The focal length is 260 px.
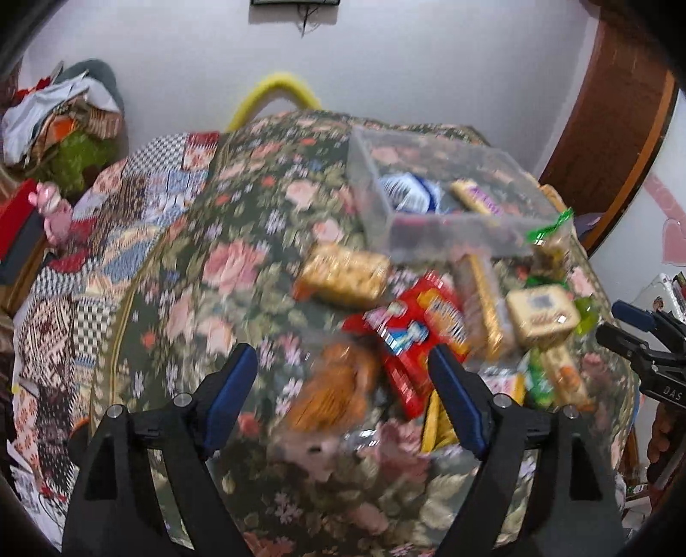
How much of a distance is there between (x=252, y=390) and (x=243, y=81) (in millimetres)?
1381

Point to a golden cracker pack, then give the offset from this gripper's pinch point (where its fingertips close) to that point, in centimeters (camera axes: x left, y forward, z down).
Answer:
[343,277], offset (0.0, 9.0, -3.4)

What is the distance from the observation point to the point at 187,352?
19.1 centimetres

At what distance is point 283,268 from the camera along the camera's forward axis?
0.252 metres

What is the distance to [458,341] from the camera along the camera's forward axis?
0.193 metres

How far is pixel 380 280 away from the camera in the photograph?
0.218m

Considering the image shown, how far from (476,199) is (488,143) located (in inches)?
15.97

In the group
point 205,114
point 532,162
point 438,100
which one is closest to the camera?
point 205,114

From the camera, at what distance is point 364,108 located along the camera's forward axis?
4.087 ft

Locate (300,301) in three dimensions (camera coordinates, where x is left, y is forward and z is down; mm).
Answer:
(40, 239, 23)

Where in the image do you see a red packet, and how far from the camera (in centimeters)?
(411,330), 18.3 centimeters

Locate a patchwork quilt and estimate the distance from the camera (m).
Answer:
(141, 205), 0.577 m

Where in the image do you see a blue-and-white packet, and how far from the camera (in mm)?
(407, 190), 258 mm

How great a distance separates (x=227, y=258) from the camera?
245 millimetres

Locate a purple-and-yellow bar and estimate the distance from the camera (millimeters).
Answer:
[478,197], 315 millimeters

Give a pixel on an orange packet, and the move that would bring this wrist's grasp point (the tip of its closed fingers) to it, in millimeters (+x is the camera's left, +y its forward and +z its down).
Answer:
(339, 385), offset (2, 22, 32)

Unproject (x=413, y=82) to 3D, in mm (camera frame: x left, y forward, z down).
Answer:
(-386, 1139, -1078)

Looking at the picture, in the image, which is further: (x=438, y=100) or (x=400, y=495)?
(x=438, y=100)

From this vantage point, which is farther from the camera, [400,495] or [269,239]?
[269,239]

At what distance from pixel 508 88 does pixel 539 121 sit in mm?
476

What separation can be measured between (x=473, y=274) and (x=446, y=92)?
5.061ft

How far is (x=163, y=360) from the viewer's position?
19.8 cm

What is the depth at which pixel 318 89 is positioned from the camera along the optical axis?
1.108 m
